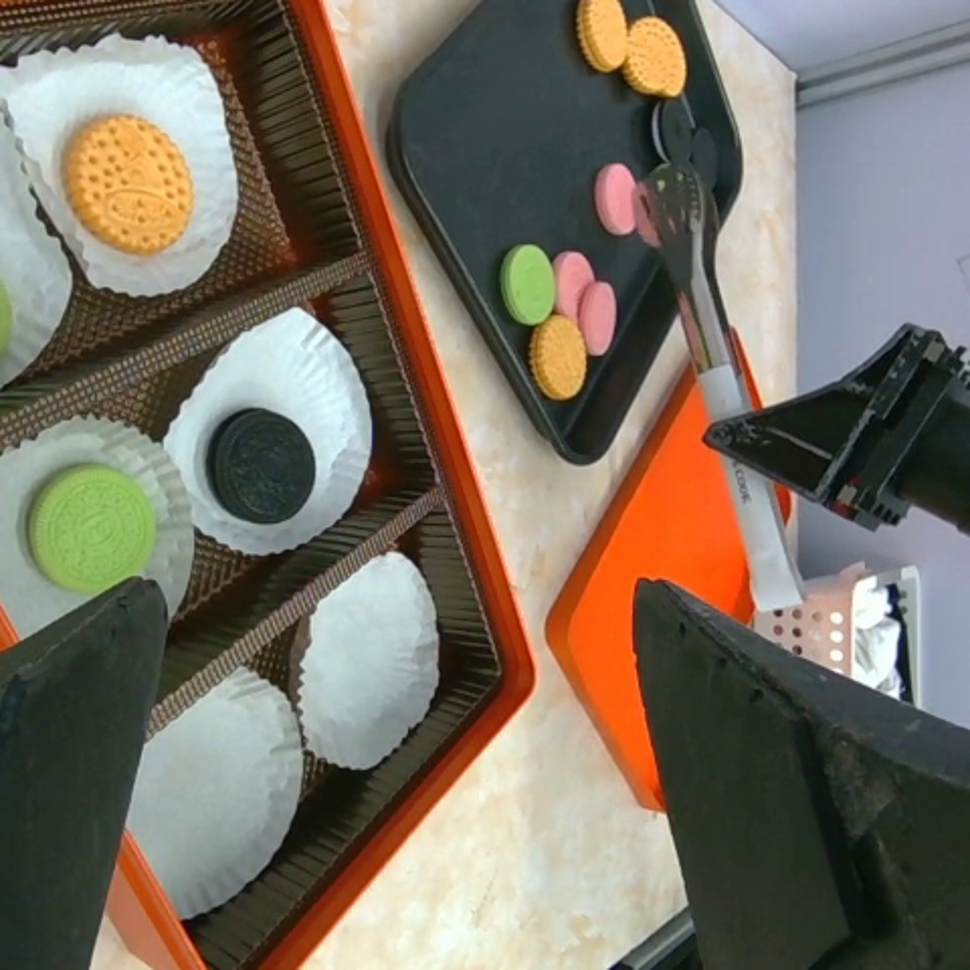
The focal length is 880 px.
Relative to the pink cookie at 572,271, does the orange cookie at 126,170 belong to the foreground or the background of the shot?
Answer: The foreground
Reading across the image the way English is read, which one comes later, the pink cookie at 572,271 or the orange cookie at 126,170?
Answer: The pink cookie
If pixel size alone were used to judge real size, would that method overestimate or underestimate the orange cookie at 126,170 relative to the pink cookie at 572,271?
Answer: Overestimate
If the arm must stay on the far side of the orange cookie at 126,170 from the pink cookie at 572,271, which side of the orange cookie at 126,170 should it be on, left or right?
Answer: Left
